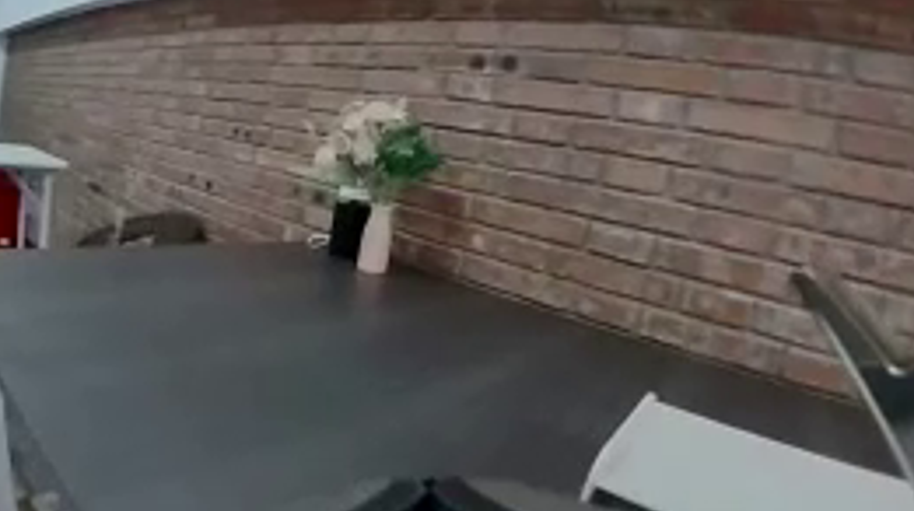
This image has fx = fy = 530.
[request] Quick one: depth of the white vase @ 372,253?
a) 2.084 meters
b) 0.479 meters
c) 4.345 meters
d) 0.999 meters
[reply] d
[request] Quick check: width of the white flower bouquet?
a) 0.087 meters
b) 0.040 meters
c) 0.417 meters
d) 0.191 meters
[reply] d
